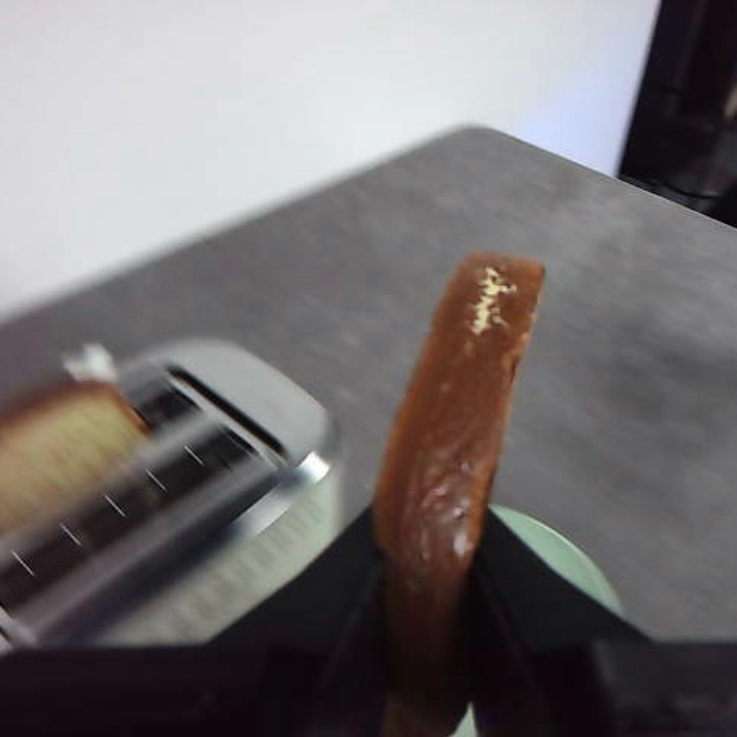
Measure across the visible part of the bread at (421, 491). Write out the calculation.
Physical span ≈ 1.6 cm
Endpoints: (377, 483), (487, 503)
Apparent span = √((487 − 377)² + (503 − 483)²) = 112 px
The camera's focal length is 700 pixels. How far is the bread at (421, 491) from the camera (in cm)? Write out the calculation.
Distance = focal length × physical span ÷ apparent span = 700 × 1.6 ÷ 112 = 10.0 cm
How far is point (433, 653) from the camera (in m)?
0.099
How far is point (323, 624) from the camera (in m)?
0.083
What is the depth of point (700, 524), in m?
0.606
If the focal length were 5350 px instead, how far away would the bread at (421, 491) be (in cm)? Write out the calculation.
Distance = focal length × physical span ÷ apparent span = 5350 × 1.6 ÷ 112 = 76.4 cm
